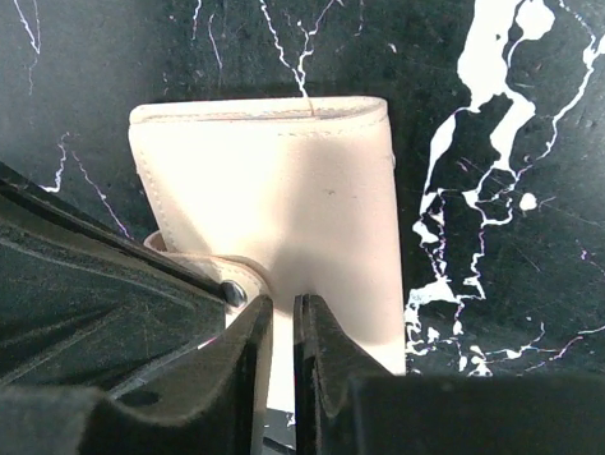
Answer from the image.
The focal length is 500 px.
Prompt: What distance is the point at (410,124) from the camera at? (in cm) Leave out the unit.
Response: 12.8

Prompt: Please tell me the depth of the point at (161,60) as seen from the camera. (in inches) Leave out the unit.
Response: 5.7

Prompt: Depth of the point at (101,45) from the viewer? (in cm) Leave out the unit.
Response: 15.0

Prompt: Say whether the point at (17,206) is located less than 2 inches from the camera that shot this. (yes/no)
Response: no

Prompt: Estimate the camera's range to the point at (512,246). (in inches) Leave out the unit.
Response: 5.3

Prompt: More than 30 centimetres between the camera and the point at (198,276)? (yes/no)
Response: no

